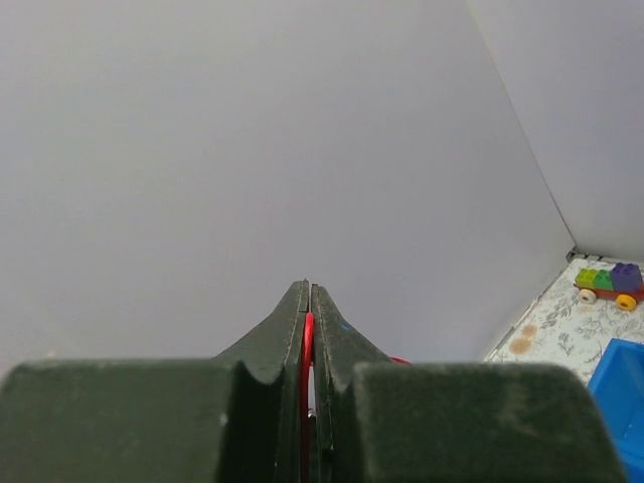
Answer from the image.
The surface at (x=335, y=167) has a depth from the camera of 62.5 cm.
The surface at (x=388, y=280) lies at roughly 68.8 cm from the camera.
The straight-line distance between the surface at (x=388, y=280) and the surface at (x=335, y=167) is 21.7 cm.
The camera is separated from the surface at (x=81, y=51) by 46.8 cm.
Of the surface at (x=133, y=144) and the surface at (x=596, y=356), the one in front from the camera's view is the surface at (x=133, y=144).
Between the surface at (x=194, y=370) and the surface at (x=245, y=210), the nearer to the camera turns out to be the surface at (x=194, y=370).
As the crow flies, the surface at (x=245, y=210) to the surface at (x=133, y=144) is 16.9 cm.
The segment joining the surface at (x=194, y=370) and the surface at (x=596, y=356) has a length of 81.0 cm.
